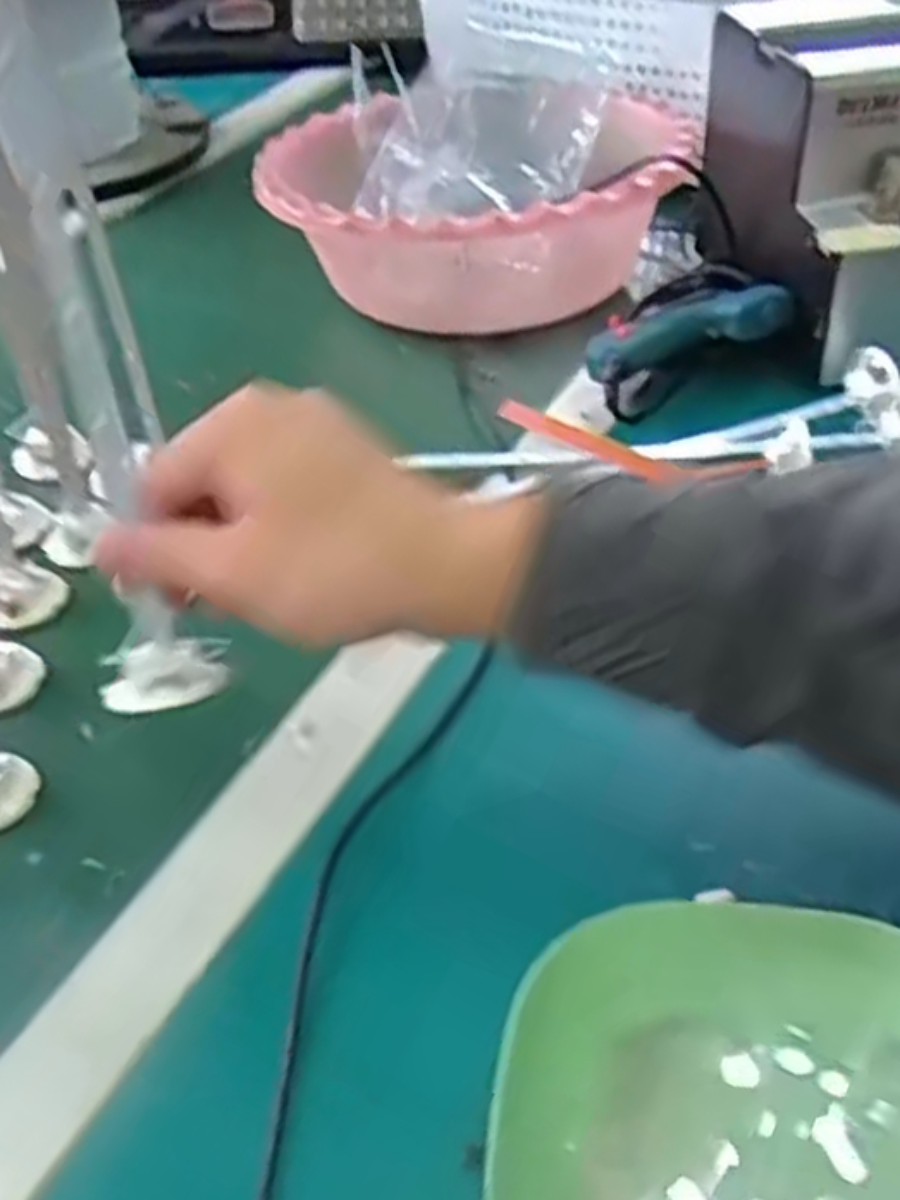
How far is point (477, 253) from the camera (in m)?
0.684
